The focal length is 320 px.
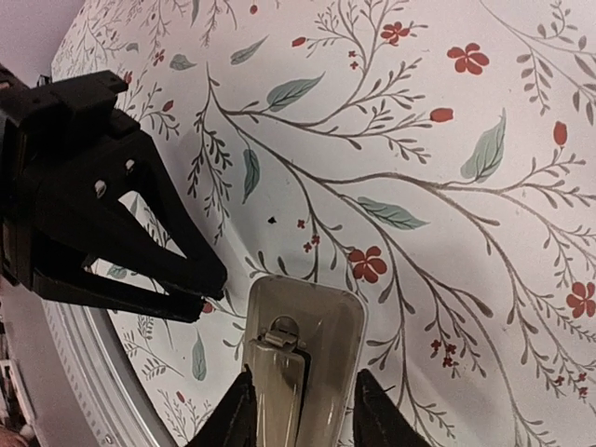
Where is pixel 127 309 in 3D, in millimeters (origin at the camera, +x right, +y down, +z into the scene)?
(-76, 39, 122)

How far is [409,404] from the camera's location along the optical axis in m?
0.109

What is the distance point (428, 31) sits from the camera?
115 millimetres

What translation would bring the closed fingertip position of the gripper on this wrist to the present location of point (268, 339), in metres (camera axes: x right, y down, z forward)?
(-0.012, -0.010, 0.016)

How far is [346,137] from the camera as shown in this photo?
0.429ft

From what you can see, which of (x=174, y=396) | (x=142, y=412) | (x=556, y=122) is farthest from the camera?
(x=142, y=412)

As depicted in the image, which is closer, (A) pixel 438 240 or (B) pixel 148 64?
(A) pixel 438 240

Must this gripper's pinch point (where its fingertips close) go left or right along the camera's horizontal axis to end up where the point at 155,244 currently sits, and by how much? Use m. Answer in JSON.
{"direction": "left", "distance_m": 0.055}

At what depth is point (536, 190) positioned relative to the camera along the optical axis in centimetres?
9.3

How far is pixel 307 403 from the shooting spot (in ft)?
0.350

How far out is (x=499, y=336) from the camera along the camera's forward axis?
96 mm

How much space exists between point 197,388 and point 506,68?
225mm

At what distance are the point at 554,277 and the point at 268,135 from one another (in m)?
0.138

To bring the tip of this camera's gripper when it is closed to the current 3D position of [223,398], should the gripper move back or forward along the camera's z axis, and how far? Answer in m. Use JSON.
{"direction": "back", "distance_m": 0.018}

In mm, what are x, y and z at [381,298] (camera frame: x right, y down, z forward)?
(32, 30, 119)

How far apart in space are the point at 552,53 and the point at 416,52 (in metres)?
0.061

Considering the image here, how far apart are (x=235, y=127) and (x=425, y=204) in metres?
0.103

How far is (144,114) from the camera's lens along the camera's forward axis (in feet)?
0.673

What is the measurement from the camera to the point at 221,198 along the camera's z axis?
16.2cm

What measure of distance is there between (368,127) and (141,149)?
9.8 centimetres

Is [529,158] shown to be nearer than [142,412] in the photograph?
Yes

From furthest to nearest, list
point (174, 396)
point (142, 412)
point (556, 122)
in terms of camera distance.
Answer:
point (142, 412) > point (174, 396) > point (556, 122)

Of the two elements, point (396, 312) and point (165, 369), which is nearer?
point (396, 312)

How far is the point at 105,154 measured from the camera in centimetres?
10.5

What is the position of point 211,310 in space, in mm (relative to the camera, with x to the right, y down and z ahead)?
(-47, 47, 160)

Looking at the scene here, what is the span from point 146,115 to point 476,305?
0.230 metres

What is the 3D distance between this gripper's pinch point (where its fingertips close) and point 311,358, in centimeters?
1.4
